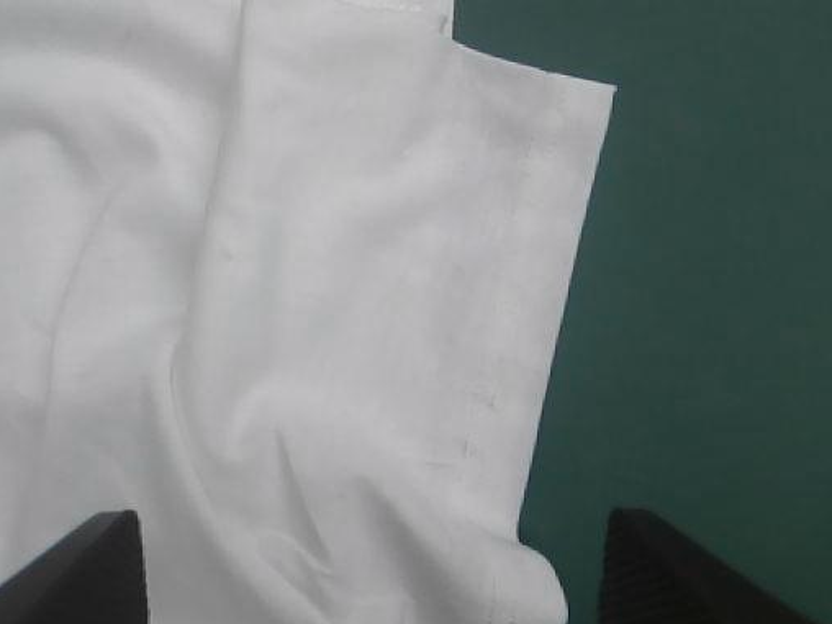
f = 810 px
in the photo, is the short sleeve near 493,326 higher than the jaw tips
Yes.
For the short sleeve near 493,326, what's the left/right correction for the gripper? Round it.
To line the gripper up with the short sleeve near 493,326, it needs to move 0.04 m to the right.
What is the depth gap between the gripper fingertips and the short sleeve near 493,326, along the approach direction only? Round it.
Along the tool axis, the short sleeve near 493,326 sits beyond the tool tip by 0.14 m.
